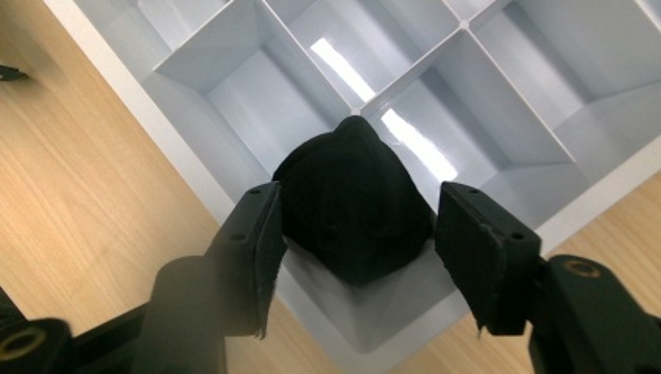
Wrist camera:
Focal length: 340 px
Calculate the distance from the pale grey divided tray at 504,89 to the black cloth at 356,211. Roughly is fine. About 9 centimeters apart.
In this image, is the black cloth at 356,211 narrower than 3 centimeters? No.
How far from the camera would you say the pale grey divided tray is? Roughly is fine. 15 centimeters or so.
